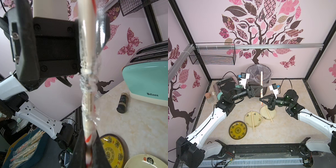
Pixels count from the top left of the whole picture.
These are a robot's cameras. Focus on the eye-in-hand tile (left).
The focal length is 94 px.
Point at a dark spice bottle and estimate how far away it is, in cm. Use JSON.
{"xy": [122, 102], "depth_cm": 49.9}
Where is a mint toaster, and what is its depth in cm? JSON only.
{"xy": [161, 81], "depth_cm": 32.5}
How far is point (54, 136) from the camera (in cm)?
40.7
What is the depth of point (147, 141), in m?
0.336
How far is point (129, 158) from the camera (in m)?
0.332
